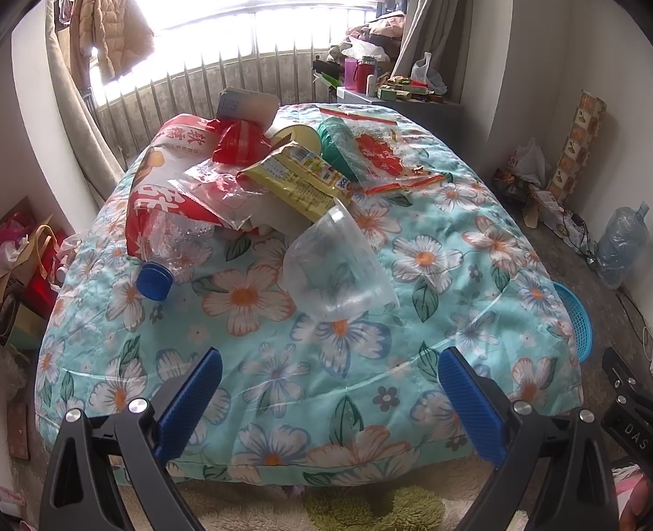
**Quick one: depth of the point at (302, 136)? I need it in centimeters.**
30

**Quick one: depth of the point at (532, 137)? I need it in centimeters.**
109

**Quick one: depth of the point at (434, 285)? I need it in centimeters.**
22

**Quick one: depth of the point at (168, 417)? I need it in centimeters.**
6

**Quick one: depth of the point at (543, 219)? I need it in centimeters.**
110

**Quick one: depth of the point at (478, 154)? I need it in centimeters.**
121

